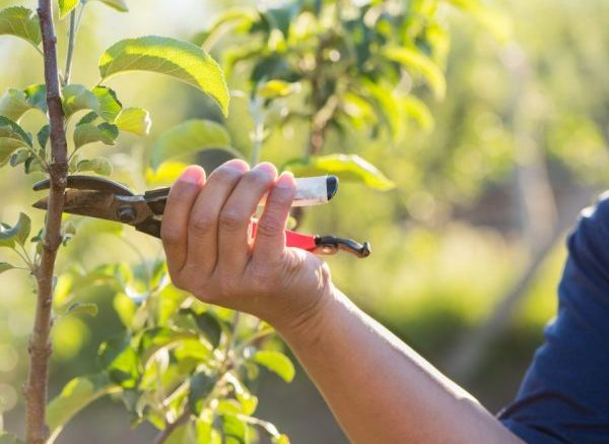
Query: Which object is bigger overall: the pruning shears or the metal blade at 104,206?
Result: The pruning shears
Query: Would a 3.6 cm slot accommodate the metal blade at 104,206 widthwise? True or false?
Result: True
